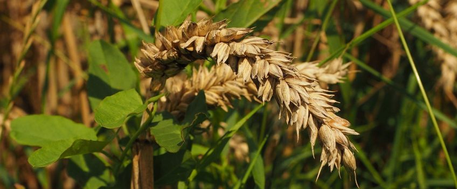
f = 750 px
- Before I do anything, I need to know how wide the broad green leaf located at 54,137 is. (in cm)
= 1.8
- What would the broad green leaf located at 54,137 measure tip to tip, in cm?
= 3.6
